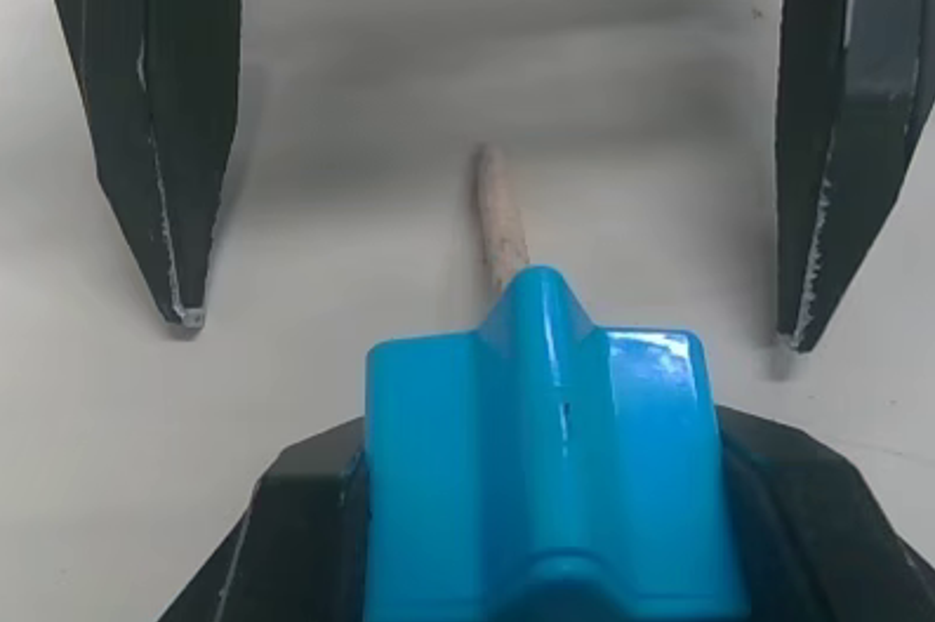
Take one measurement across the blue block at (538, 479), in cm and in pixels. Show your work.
Actual size ≈ 2.9 cm
Opposite edges: (371, 484), (720, 474)
Size in pixels = √((720 - 371)² + (484 - 474)²) = 349 px
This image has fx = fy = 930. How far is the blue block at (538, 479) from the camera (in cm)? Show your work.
Depth = focal length · actual size / size in pixels = 930 · 2.9 / 349 = 7.7 cm
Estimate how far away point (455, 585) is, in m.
0.074
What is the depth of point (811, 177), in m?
0.104
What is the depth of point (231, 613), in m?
0.064
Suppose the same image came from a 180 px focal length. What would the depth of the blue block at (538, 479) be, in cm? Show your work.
Depth = focal length · actual size / size in pixels = 180 · 2.9 / 349 = 1.5 cm
